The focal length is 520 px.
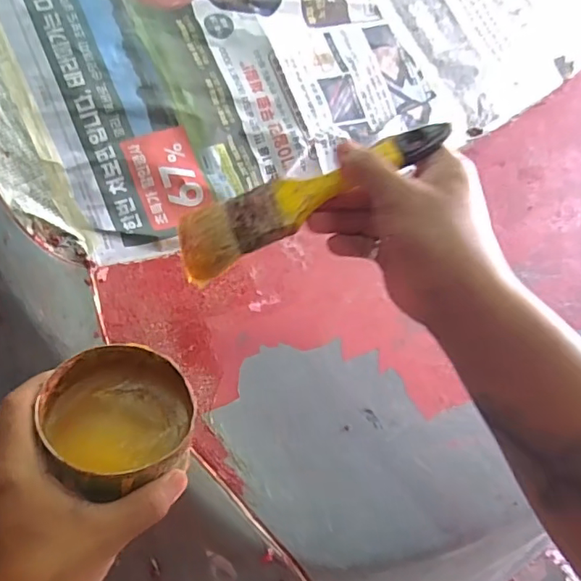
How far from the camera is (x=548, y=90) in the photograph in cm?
83.9

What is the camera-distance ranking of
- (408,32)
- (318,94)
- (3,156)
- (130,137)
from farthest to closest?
(408,32)
(318,94)
(130,137)
(3,156)

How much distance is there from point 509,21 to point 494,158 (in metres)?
0.267

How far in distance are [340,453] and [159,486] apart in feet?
0.557

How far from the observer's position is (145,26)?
0.549m

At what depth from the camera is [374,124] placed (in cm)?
65.8

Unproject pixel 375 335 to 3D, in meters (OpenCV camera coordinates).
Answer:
(0.070, 0.045, 0.495)

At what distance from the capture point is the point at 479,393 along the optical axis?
1.150 ft

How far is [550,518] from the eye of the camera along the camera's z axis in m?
0.333

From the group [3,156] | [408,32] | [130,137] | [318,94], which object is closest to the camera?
[3,156]

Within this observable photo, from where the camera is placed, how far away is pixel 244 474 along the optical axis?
0.391 meters

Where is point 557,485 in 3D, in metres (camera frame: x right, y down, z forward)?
(0.145, 0.112, 0.321)

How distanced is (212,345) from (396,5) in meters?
0.528

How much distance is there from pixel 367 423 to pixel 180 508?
16.7cm

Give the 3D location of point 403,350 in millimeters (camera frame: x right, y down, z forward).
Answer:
(94, 57, 493)

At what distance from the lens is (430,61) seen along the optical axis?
0.733 metres

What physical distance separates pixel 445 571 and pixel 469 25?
692 millimetres

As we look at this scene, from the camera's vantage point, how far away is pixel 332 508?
39.5cm

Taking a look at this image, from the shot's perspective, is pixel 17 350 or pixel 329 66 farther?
pixel 329 66

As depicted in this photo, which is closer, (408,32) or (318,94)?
(318,94)

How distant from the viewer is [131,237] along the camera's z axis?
49.0 centimetres

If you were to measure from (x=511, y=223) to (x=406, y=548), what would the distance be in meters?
0.384

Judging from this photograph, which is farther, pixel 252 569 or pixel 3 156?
pixel 3 156
